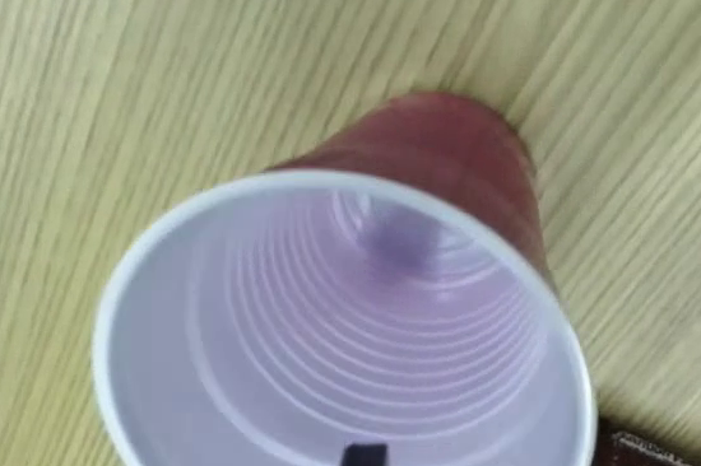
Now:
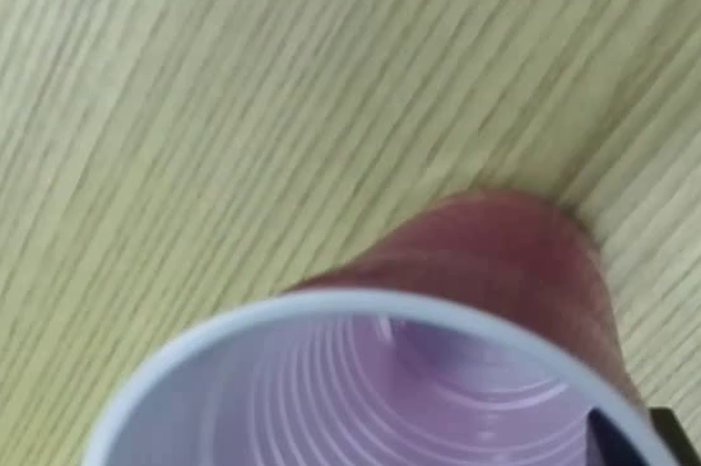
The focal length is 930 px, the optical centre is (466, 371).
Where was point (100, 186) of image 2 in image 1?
[105, 143]
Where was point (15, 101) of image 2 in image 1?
[25, 74]
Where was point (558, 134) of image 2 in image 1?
[496, 61]
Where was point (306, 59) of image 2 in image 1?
[268, 14]
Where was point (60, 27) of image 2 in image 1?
[55, 5]
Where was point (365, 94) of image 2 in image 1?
[323, 41]
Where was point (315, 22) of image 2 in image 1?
out of view
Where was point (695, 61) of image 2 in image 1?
out of view
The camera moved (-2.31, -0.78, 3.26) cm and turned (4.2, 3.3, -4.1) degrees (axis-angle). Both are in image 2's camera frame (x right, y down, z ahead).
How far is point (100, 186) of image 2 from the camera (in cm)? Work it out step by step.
In image 1: (105, 143)
Lens distortion: small
Without the rotation = (105, 143) rotated by (-4.2, -3.3, 4.1) degrees = (64, 182)
Parallax in x = 64 − 100 = -36 px
Pixels from centre = 64 − 466 = -402 px
Depth = (focal length × move right − pixels from centre × move ahead) / parallax = (930 × (-2.31) − (-402) × 3.26) / (-36) = (-2148.3 − (-1310.52)) / (-36) = -837.78 / (-36) = 23.3 cm
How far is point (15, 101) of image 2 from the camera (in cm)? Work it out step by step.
In image 1: (25, 74)
Lens distortion: small
Without the rotation = (25, 74) rotated by (-4.2, -3.3, 4.1) degrees = (-11, 108)
Parallax in x = -11 − 15 = -26 px
Pixels from centre = -11 − 466 = -477 px
Depth = (focal length × move right − pixels from centre × move ahead) / parallax = (930 × (-2.31) − (-477) × 3.26) / (-26) = (-2148.3 − (-1555.02)) / (-26) = -593.28 / (-26) = 22.8 cm
